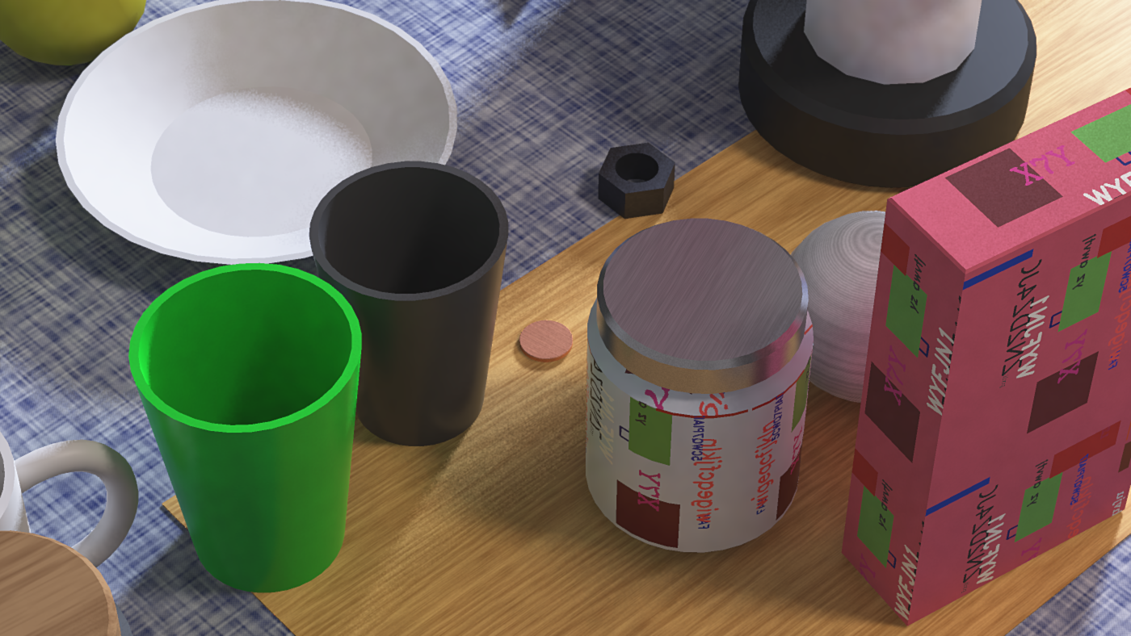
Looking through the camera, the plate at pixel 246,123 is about 39 in away.
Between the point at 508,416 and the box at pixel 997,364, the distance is 8 in.
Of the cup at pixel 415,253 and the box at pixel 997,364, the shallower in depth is the box.
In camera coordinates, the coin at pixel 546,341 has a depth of 36 in.
